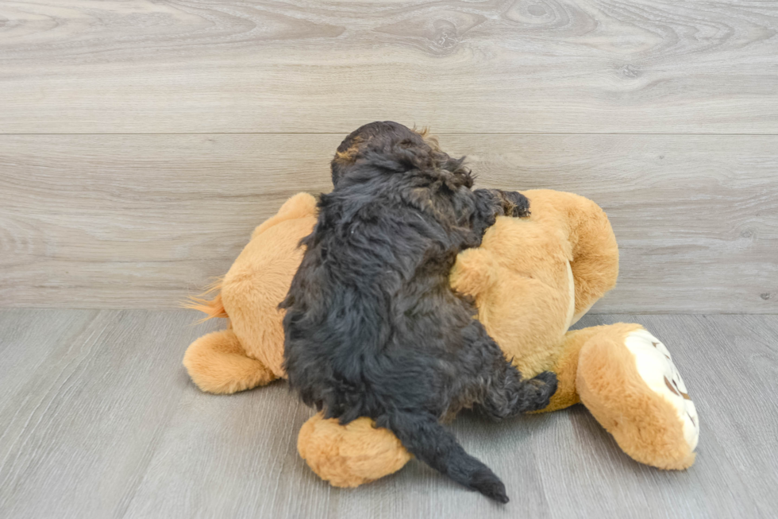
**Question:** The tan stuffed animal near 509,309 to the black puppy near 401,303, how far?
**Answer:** 4.5 inches

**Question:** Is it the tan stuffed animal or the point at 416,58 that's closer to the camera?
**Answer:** the tan stuffed animal

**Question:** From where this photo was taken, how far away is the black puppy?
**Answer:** 23.9 inches

